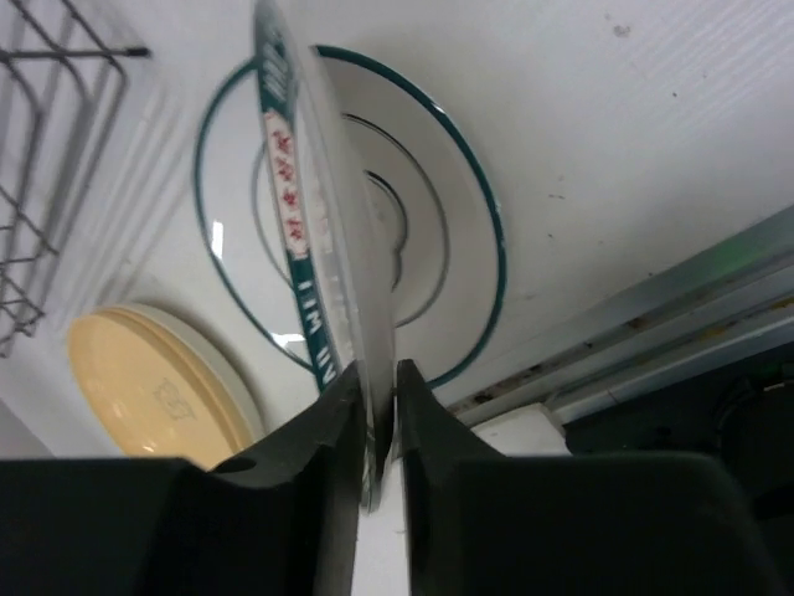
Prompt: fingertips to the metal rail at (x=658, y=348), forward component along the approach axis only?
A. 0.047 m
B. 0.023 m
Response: A

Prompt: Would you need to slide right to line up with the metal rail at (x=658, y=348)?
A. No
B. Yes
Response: B

